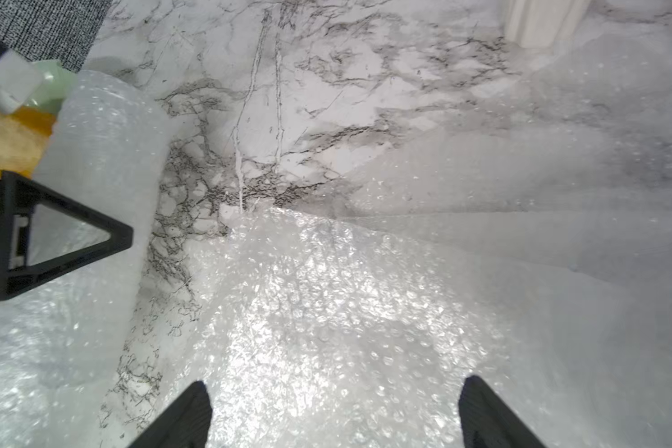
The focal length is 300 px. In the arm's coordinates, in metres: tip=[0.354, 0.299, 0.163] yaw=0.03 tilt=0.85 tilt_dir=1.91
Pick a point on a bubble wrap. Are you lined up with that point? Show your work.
Bubble wrap: pixel (350, 322)
Going straight down, the gripper lands at: (392, 370)
Error right in the picture ≈ -0.031 m
Error up in the picture ≈ 0.033 m
Picture right, in the arm's axes = (cos(yaw), sin(yaw)) = (cos(0.03), sin(0.03)) = (1.000, 0.030)
Picture up, in the arm's axes = (-sin(yaw), cos(yaw)) = (-0.030, 1.000)
Move = error right · picture right + error up · picture up = -0.031 · (1.000, 0.030) + 0.033 · (-0.030, 1.000) = (-0.032, 0.032) m
Target = tip + move = (0.354, 0.299) + (-0.032, 0.032) = (0.322, 0.331) m
Length of the move = √((-0.032)² + 0.032²) = 0.045 m
Lined up (within 0.02 m)? 0.045 ≥ 0.02, so no
